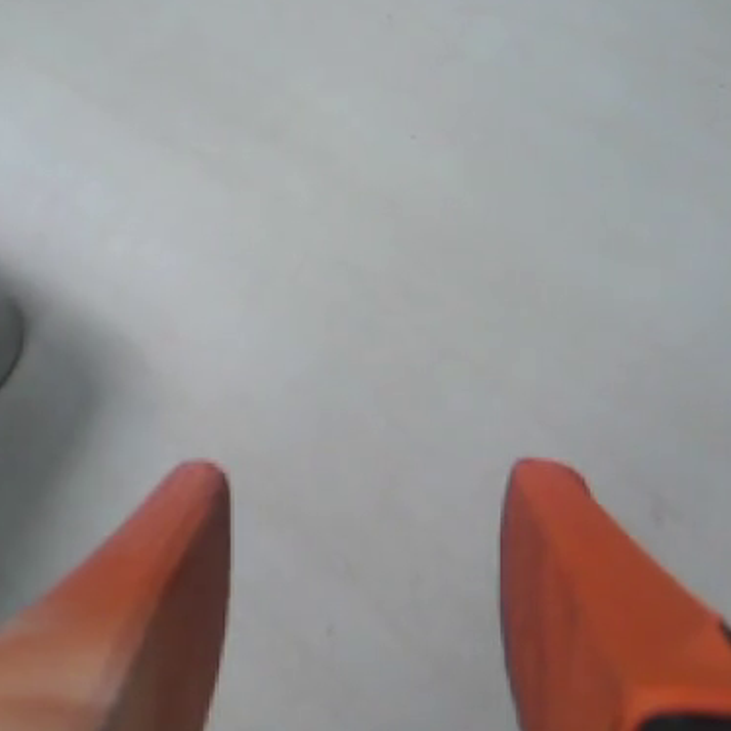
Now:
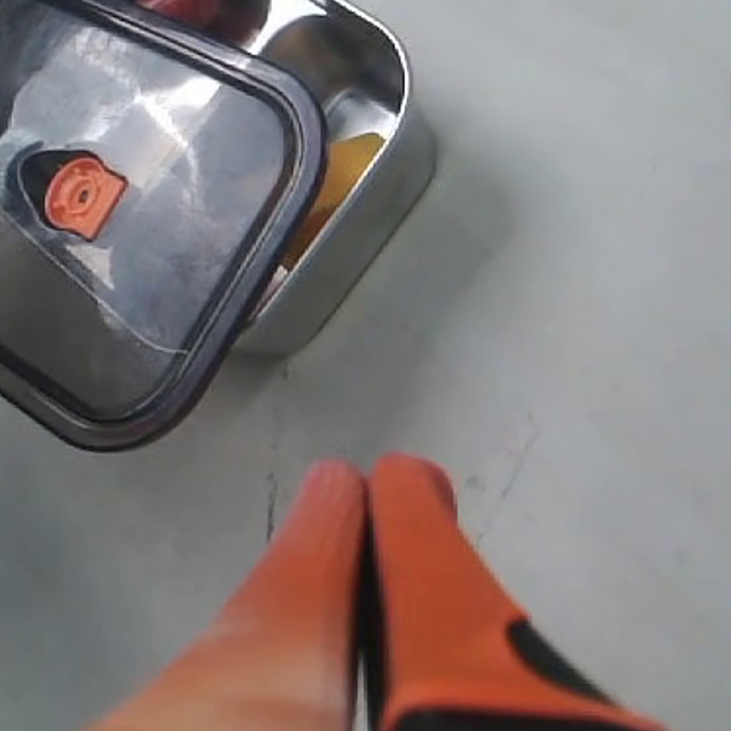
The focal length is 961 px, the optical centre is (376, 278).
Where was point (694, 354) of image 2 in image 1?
[363, 438]
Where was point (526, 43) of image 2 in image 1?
[200, 151]
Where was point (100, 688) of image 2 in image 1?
out of view
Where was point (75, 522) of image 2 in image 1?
out of view
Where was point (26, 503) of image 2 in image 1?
out of view
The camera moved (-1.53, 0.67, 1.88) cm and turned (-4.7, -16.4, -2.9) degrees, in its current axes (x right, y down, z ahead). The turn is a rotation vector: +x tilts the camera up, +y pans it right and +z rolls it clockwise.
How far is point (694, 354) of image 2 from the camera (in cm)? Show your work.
In image 1: (363, 438)
Lens distortion: small
Corrected for the turn = (363, 438) rotated by (4.7, 16.4, 2.9) degrees = (637, 368)
Shift in x = 637 − 694 = -57 px
Pixels from centre = 637 − 376 = 261 px
Depth = (focal length × move right − pixels from centre × move ahead) ÷ shift = (961 × (-1.53) − 261 × 1.88) ÷ (-57) = (-1470.33 − 490.68) ÷ (-57) = -1961.01 ÷ (-57) = 34.4 cm
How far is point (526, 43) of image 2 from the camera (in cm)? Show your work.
In image 1: (200, 151)
Lens distortion: small
Corrected for the turn = (200, 151) rotated by (4.7, 16.4, 2.9) degrees = (486, 69)
Shift in x = 486 − 526 = -40 px
Pixels from centre = 486 − 376 = 110 px
Depth = (focal length × move right − pixels from centre × move ahead) ÷ shift = (961 × (-1.53) − 110 × 1.88) ÷ (-40) = (-1470.33 − 206.8) ÷ (-40) = -1677.13 ÷ (-40) = 41.9 cm
